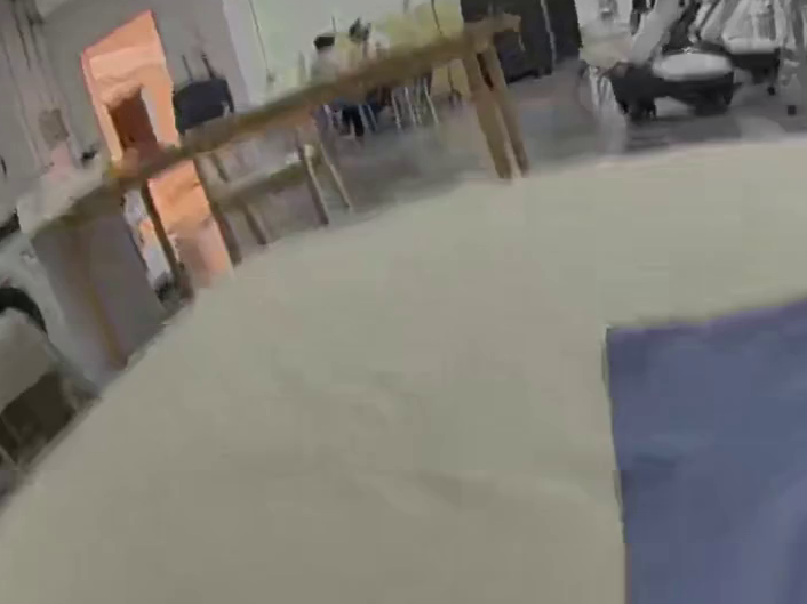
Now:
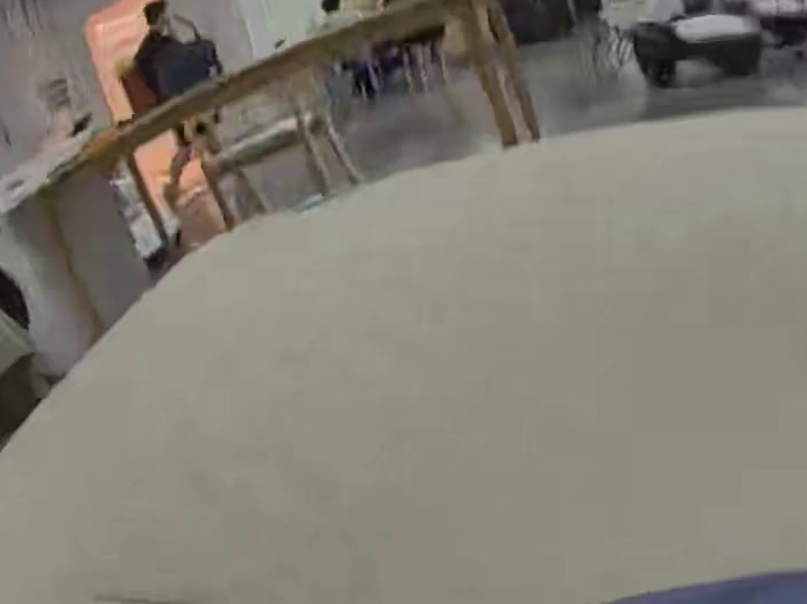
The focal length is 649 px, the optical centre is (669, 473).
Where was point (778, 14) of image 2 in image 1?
[750, 51]
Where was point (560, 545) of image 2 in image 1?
[574, 405]
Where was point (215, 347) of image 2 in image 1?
[289, 328]
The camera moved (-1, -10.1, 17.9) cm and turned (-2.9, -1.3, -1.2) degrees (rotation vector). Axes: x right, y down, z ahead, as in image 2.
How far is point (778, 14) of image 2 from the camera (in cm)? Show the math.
In image 1: (750, 51)
Lens distortion: too large to triangulate
Depth: about 364.7 cm
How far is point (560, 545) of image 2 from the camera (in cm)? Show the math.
In image 1: (574, 405)
Lens distortion: small
With the camera's turn undone = (574, 405) rotated by (2.9, 1.3, 1.2) degrees = (590, 370)
Shift in y = 370 - 545 = -175 px
Pixels from centre = 370 - 473 = -103 px
Depth = (focal length * move down - pixels from centre * move ahead) / shift = (649 * (-10.1) - (-103) * 17.9) / (-175) = (-6554.9 - (-1843.7)) / (-175) = -4711.2 / (-175) = 26.9 cm
